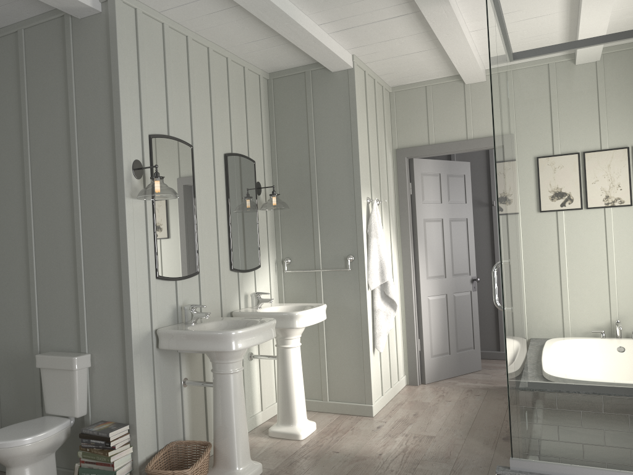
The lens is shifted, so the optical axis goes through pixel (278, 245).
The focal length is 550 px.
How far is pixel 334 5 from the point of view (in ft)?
10.9

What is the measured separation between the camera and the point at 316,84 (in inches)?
172

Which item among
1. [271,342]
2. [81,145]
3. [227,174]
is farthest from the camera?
[271,342]

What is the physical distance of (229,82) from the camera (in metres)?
3.99

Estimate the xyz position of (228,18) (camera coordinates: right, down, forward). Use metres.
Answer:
(-0.31, -1.43, 3.43)

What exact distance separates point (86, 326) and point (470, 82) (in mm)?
3733

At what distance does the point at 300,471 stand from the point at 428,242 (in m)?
2.68

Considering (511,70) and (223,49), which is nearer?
(511,70)

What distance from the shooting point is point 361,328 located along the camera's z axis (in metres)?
4.21

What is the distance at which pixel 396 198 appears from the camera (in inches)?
201

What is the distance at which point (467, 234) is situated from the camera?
546 centimetres

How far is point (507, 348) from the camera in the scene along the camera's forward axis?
2.03m

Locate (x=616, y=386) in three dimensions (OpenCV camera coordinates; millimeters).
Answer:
(1155, 479, 1868)

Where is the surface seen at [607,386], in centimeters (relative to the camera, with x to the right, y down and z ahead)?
(113, 48, 188)

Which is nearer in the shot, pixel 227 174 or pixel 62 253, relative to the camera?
pixel 62 253

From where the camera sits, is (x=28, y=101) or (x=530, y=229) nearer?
(x=530, y=229)

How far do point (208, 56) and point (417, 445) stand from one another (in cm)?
296

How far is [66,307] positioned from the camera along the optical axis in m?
3.20

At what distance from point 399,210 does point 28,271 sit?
10.5ft

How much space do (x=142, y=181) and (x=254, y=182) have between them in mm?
1271

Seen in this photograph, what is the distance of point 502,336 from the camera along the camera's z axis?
19.4 feet

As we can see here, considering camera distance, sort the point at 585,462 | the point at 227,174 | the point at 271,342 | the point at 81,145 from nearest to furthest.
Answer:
1. the point at 585,462
2. the point at 81,145
3. the point at 227,174
4. the point at 271,342

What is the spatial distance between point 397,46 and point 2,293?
324cm
